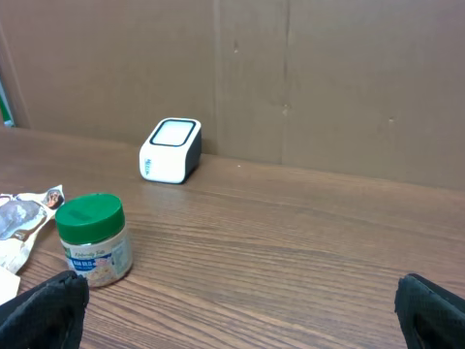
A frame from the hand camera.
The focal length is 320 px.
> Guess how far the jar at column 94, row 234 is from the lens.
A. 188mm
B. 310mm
B
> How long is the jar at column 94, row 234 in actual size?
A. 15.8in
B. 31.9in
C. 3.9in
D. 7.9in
C
